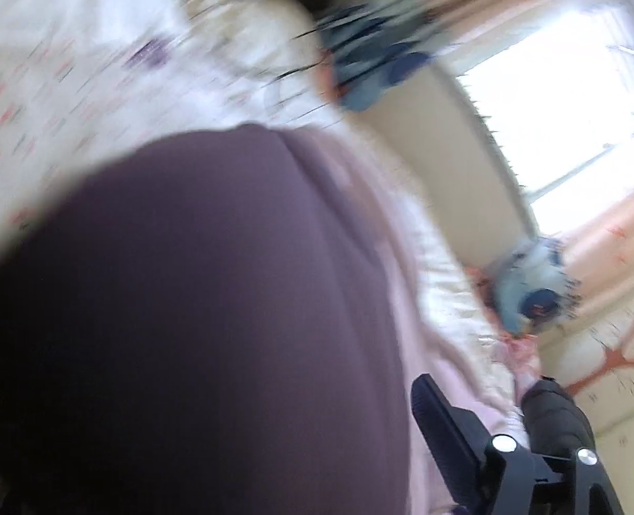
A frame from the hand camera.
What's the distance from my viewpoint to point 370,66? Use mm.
815
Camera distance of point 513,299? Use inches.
45.0
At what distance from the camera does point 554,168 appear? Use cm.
110.7
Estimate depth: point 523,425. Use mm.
595
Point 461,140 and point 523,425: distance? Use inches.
35.8
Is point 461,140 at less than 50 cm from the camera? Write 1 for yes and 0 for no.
0
